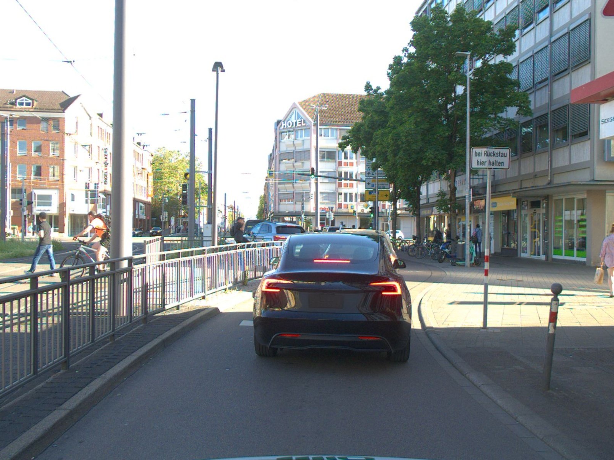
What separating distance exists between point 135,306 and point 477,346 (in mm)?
4479

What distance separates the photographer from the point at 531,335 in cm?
893

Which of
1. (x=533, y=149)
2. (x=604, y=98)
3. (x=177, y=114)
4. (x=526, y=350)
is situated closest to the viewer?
(x=526, y=350)

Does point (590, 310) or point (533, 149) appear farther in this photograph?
point (533, 149)

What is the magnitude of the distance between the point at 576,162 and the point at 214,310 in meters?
21.9

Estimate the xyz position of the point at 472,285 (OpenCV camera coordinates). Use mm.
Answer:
(4480, 1417, 16899)

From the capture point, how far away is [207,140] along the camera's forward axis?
3334 cm

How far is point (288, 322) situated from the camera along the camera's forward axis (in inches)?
260

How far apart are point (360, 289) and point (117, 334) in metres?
3.04

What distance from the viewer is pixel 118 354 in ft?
21.8

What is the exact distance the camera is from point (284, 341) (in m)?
6.63

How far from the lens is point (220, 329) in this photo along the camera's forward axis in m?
9.10

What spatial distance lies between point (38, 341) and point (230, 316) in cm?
525

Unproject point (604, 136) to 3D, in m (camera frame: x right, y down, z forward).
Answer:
(4.45, -1.33, 9.36)

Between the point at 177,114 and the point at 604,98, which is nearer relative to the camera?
the point at 604,98

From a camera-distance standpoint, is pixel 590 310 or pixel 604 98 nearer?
pixel 604 98

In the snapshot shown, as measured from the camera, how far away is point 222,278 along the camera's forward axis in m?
12.6

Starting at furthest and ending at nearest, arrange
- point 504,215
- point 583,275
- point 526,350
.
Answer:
point 504,215
point 583,275
point 526,350

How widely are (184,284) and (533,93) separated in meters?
26.5

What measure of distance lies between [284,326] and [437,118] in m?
25.6

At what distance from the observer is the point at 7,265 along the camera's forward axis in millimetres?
20992

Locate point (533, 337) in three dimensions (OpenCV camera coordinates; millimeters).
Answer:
(3135, 1423, 8656)

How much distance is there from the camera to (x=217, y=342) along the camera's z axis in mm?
8170
